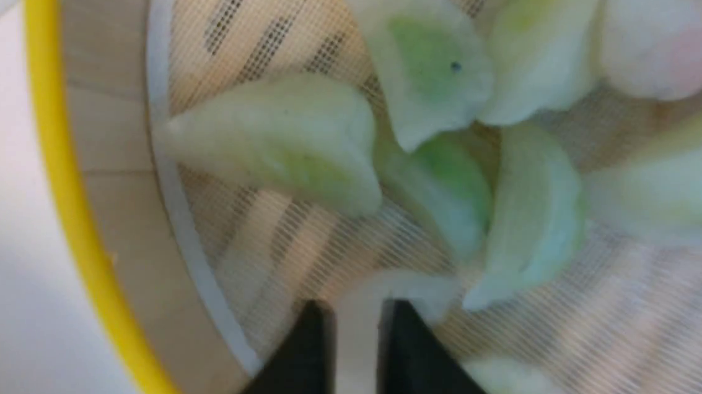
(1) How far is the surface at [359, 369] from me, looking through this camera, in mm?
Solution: 142
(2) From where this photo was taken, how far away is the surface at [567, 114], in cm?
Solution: 13.3
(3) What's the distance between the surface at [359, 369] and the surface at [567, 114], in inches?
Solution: 3.2
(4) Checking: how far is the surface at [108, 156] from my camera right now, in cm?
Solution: 12.1
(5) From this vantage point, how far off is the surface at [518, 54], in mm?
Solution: 124
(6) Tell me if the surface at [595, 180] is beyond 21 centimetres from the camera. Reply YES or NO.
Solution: NO.
